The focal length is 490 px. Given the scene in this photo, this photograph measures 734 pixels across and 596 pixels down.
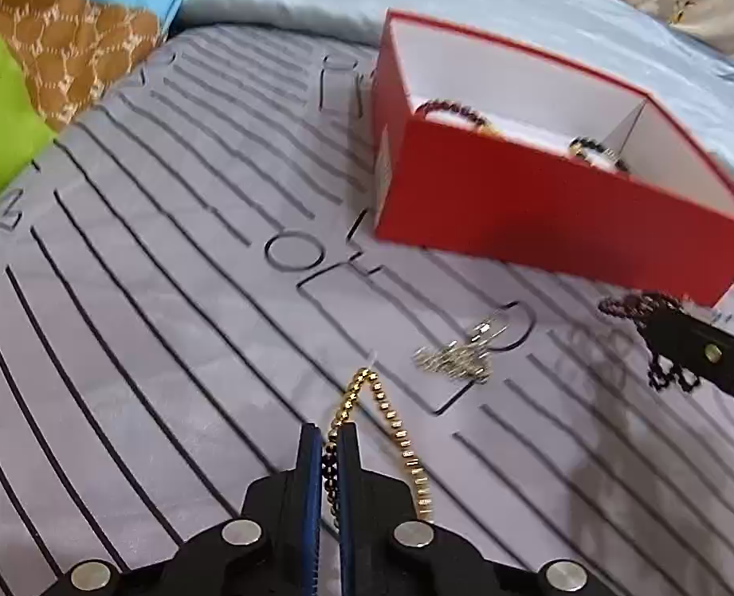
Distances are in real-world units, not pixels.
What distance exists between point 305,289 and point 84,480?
0.364ft

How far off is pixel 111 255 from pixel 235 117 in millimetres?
131

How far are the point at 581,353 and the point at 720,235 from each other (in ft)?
0.365

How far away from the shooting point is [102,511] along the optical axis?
12.0cm

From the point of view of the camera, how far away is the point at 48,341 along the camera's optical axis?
0.150m

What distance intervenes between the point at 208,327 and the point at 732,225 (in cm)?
26.2

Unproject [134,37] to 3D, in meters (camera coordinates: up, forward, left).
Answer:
(0.215, 0.327, 0.185)

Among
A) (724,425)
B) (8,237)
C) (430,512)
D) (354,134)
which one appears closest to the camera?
(430,512)

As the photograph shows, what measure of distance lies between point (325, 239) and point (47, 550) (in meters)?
0.167

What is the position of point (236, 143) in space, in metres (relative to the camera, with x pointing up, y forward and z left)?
(0.086, 0.255, 0.071)

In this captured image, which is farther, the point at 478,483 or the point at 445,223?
the point at 445,223

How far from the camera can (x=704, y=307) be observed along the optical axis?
0.840 ft

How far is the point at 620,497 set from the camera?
0.162 metres

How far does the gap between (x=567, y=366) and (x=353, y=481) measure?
14.0 cm

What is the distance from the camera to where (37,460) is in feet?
0.403

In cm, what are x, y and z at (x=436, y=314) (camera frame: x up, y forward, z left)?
(-0.7, 20.3, -2.9)

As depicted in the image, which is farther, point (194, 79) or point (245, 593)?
point (194, 79)

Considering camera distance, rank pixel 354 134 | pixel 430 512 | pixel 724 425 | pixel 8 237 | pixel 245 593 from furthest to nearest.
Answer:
1. pixel 354 134
2. pixel 724 425
3. pixel 8 237
4. pixel 430 512
5. pixel 245 593

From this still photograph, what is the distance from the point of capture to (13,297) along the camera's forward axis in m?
0.157

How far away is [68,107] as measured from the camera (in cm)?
30.5

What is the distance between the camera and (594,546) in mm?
147

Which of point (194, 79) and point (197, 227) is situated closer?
point (197, 227)

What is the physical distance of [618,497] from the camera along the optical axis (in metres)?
0.162
